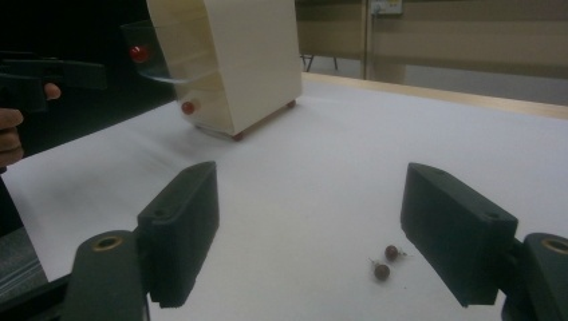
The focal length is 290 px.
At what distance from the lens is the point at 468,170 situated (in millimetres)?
297

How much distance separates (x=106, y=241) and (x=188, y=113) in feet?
1.151

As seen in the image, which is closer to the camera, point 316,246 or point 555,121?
point 316,246

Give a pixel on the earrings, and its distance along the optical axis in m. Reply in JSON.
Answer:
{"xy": [382, 274], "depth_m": 0.208}

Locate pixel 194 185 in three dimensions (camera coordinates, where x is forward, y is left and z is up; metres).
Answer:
(0.081, 0.025, -0.007)

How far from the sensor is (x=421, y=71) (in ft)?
5.188

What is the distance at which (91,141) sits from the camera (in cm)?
47.6

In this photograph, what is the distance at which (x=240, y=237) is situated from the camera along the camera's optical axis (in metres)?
0.259

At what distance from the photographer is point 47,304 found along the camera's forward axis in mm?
61

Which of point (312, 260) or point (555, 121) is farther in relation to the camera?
point (555, 121)

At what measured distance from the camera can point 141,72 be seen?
0.346 metres

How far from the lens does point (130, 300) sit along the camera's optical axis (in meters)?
0.048

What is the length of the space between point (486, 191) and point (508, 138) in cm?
11.4

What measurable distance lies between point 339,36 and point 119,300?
203.1 cm

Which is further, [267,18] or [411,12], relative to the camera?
[411,12]

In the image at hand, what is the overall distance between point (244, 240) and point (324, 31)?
1930 millimetres

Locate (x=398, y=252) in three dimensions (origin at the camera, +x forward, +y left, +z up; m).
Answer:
(0.223, -0.089, -0.070)

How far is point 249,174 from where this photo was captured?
34.0cm
